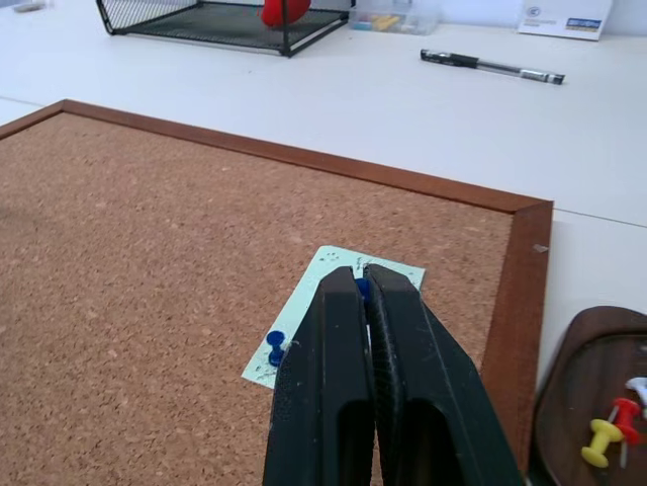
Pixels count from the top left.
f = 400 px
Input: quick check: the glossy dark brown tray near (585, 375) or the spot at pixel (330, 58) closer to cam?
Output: glossy dark brown tray near (585, 375)
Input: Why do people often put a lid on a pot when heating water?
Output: A lid traps heat and steam, so the water boils faster and uses less energy.
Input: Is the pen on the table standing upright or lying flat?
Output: The pen is lying flat on the table.
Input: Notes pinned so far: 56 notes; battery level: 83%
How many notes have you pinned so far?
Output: I have pinned 56 notes so far.
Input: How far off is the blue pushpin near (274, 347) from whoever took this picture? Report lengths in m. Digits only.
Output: 0.144
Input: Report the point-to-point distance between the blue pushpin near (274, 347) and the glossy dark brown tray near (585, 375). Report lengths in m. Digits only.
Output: 0.112
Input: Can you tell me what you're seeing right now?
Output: I see my gripper over a pale green piece of paper on a wood-framed cork board, with pushpins in a dark brown tray to the right and a pen and a black mesh tray on the white table behind.
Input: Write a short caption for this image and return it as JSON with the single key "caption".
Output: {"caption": "Pinning a pale green note to a cork board"}
